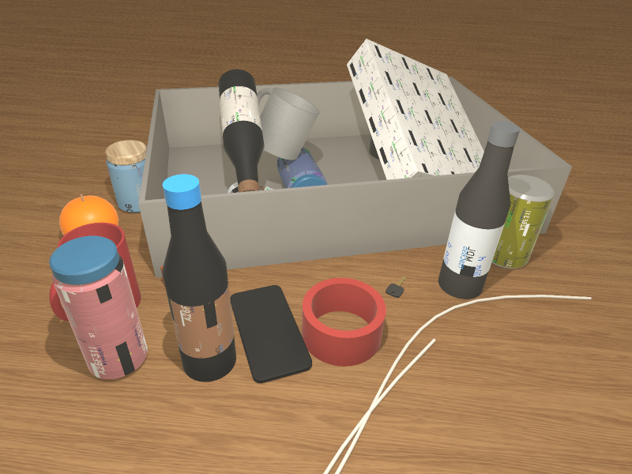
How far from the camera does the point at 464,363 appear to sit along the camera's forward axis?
1.777 feet

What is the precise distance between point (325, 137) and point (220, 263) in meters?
0.621

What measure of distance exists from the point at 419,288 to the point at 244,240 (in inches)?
9.72

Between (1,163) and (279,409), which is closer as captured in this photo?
(279,409)

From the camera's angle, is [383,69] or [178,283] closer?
[178,283]

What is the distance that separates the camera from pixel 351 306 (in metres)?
0.592

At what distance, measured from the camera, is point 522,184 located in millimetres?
631

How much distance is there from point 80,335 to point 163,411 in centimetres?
11.3

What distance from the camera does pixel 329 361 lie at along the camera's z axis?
532mm

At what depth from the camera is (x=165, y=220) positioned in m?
0.591

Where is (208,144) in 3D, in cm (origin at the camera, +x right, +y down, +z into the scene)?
(-22.0, -18.8, 96.1)

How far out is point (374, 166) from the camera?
91.0cm

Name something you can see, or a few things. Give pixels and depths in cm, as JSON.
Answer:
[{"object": "jar", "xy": [99, 305], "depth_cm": 44.2}, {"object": "box", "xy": [412, 115], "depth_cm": 71.9}, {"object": "phone", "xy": [269, 334], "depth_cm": 55.6}, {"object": "bottle", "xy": [479, 217], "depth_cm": 55.0}]

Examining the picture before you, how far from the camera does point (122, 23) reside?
1755mm

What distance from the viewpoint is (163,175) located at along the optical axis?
803 millimetres

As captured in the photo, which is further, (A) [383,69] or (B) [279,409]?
(A) [383,69]

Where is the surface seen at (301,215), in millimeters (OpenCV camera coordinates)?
(-20, -29, 631)

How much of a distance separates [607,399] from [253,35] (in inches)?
61.27
